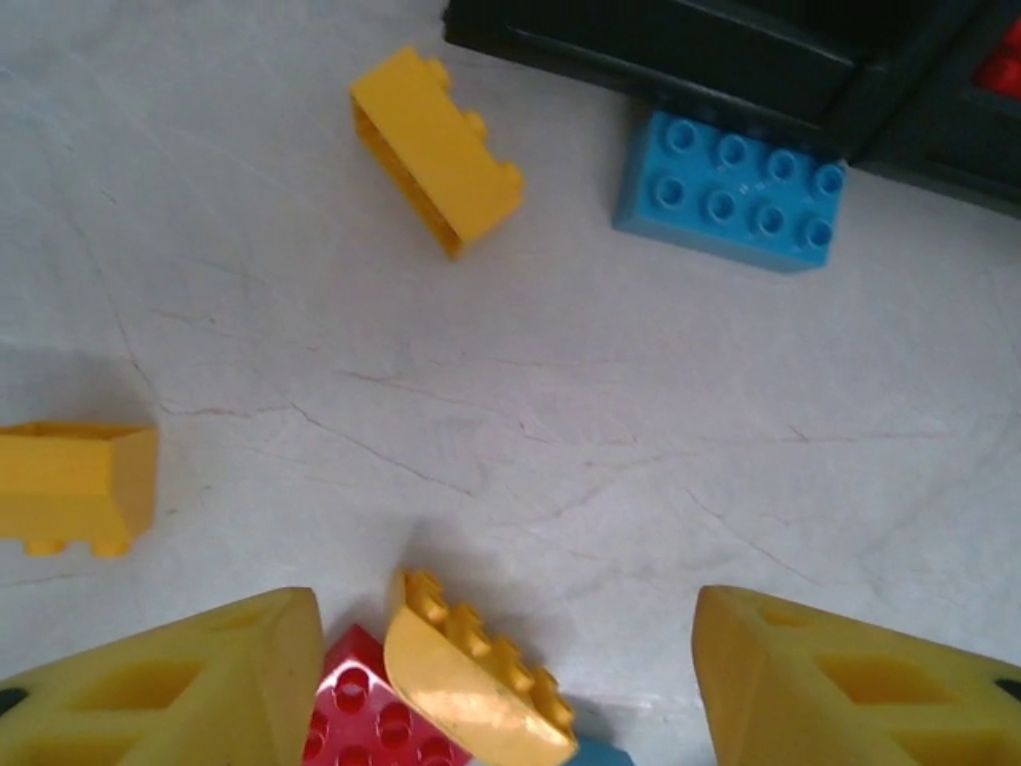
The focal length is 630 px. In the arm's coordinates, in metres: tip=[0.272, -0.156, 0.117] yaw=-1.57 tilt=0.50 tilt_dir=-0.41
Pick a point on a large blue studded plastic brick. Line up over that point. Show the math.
Large blue studded plastic brick: at (728, 195)
Spot straight below the gripper: (434, 502)
Offset right in the image ≈ 0.082 m
Offset up in the image ≈ 0.089 m
Image right, in the arm's axes = (cos(yaw), sin(yaw)) = (cos(-1.57), sin(-1.57)) = (0.001, -1.000)
Image up, in the arm's axes = (-sin(yaw), cos(yaw)) = (1.000, 0.001)
Move = offset right · image right + offset up · image up = 0.082 · (0.001, -1.000) + 0.089 · (1.000, 0.001) = (0.089, -0.082) m
Goal = tip + move = (0.272, -0.156) + (0.089, -0.082) = (0.361, -0.238) m
Distance to move = √(0.089² + (-0.082)²) = 0.121 m
Lined up already (within 0.02 m)? 0.121 ≥ 0.02, so no
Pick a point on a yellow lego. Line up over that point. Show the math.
Yellow lego: at (431, 144)
Spot straight below the gripper: (434, 502)
Offset right in the image ≈ -0.004 m
Offset up in the image ≈ 0.095 m
Image right, in the arm's axes = (cos(yaw), sin(yaw)) = (cos(-1.57), sin(-1.57)) = (0.001, -1.000)
Image up, in the arm's axes = (-sin(yaw), cos(yaw)) = (1.000, 0.001)
Move = offset right · image right + offset up · image up = -0.004 · (0.001, -1.000) + 0.095 · (1.000, 0.001) = (0.095, 0.004) m
Goal = tip + move = (0.272, -0.156) + (0.095, 0.004) = (0.367, -0.152) m
Distance to move = √(0.095² + 0.004²) = 0.095 m
Lined up already (within 0.02 m)? 0.095 ≥ 0.02, so no
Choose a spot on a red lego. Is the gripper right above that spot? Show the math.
Red lego: at (362, 726)
Spot straight below the gripper: (434, 502)
Offset right in the image ≈ -0.022 m
Offset up in the image ≈ -0.058 m
Image right, in the arm's axes = (cos(yaw), sin(yaw)) = (cos(-1.57), sin(-1.57)) = (0.001, -1.000)
Image up, in the arm's axes = (-sin(yaw), cos(yaw)) = (1.000, 0.001)
Move = offset right · image right + offset up · image up = -0.022 · (0.001, -1.000) + (-0.058) · (1.000, 0.001) = (-0.058, 0.022) m
Goal = tip + move = (0.272, -0.156) + (-0.058, 0.022) = (0.214, -0.134) m
Distance to move = √((-0.058)² + 0.022²) = 0.062 m
Lined up (within 0.02 m)? 0.062 ≥ 0.02, so no
